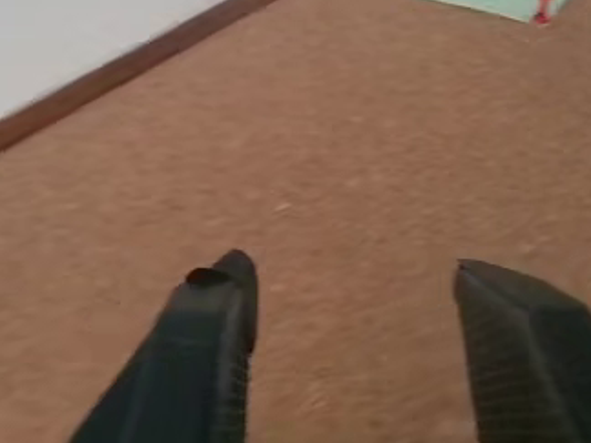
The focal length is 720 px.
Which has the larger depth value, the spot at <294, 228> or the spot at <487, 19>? the spot at <487, 19>
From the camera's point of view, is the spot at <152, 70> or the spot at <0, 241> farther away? the spot at <152, 70>
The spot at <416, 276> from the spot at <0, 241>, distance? about 136 millimeters
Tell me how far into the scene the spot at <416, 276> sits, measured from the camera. about 210 millimeters
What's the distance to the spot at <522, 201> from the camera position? about 228 millimeters
